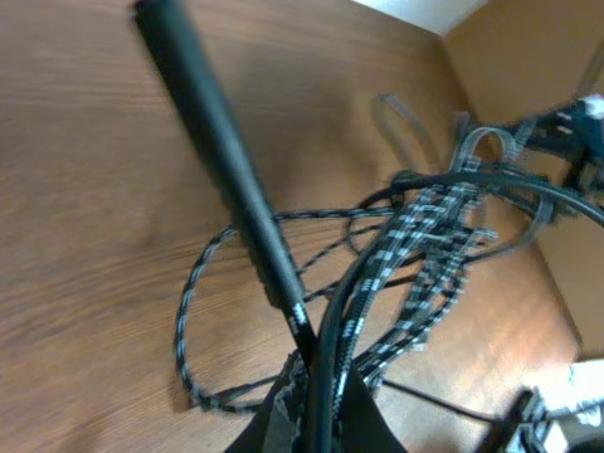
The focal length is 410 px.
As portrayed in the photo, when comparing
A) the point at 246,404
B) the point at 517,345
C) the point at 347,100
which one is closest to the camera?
the point at 246,404

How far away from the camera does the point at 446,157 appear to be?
755mm

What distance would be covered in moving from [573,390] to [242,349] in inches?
28.49

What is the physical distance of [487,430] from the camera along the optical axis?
1.737 ft

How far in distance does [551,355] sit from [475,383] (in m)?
0.301

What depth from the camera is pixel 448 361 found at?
0.531m

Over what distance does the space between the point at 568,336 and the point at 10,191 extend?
3.181 ft

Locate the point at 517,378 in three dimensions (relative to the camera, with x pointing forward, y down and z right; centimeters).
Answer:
(63.0, 24.3, 34.6)

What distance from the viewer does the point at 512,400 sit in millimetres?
596

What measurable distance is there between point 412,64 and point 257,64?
1.412ft

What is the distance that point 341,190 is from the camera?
20.36 inches

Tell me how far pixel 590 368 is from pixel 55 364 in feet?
3.258

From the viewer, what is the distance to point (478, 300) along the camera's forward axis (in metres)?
0.638

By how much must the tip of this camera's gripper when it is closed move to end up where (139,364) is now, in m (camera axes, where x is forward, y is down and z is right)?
(0.204, 0.065, -0.121)

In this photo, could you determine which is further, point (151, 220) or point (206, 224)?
point (206, 224)

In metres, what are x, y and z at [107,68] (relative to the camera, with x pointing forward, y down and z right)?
(0.371, -0.140, -0.172)

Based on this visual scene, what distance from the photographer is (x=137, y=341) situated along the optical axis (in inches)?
11.99

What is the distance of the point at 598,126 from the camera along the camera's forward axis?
0.408 metres

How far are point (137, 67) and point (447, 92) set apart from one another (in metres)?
0.699

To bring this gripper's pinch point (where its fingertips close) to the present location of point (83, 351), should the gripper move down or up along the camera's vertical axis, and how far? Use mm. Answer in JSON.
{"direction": "down", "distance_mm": 50}

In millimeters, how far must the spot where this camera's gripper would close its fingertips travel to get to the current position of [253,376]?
275

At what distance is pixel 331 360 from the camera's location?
8.2 centimetres

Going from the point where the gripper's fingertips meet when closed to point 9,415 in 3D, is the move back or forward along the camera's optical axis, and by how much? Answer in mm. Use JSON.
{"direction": "forward", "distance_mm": 151}

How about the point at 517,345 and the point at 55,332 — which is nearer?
the point at 55,332

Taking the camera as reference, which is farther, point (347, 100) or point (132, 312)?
point (347, 100)

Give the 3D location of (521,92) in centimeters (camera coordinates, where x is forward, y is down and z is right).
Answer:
(88.0, -30.0, 49.2)

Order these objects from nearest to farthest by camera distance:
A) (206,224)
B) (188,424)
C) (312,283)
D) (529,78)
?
1. (188,424)
2. (206,224)
3. (312,283)
4. (529,78)
